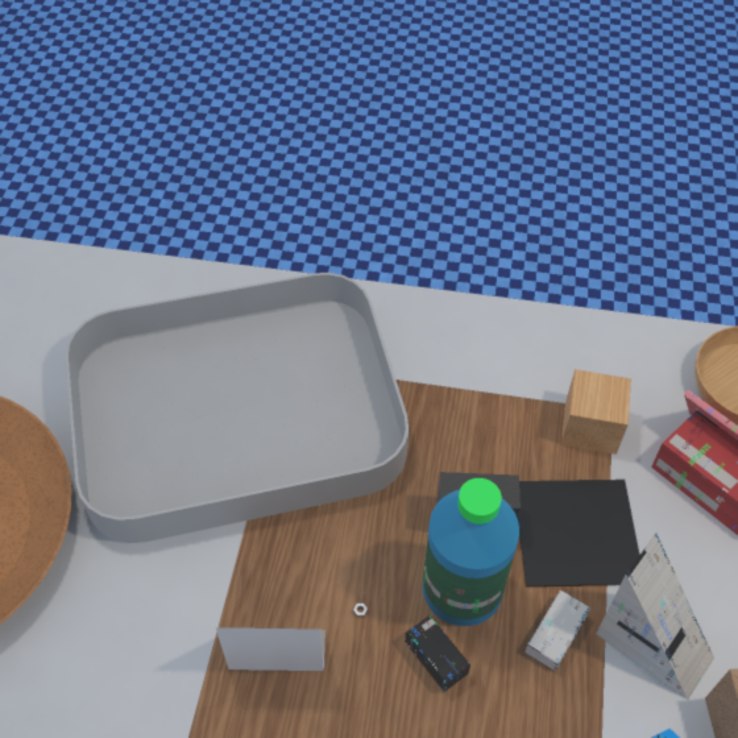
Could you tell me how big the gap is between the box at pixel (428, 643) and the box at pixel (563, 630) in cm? 5 cm
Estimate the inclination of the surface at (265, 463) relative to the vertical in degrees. 90 deg
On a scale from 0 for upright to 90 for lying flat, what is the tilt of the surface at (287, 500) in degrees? 0 deg
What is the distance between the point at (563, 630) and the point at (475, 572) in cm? 12 cm
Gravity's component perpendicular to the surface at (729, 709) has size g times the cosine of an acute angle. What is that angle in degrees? 90 deg
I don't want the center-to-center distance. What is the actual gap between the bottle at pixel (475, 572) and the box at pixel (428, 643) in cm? 1 cm
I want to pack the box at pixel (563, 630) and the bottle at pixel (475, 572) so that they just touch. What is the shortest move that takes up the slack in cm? 4 cm
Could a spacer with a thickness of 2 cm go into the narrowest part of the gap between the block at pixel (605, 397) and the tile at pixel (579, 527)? yes
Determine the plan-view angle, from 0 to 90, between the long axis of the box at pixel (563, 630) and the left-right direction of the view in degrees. 56 deg
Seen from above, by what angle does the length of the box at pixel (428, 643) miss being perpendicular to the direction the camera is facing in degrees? 54 deg
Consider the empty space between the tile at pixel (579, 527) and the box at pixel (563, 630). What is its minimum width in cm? 1 cm
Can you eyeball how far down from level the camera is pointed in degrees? 54 deg
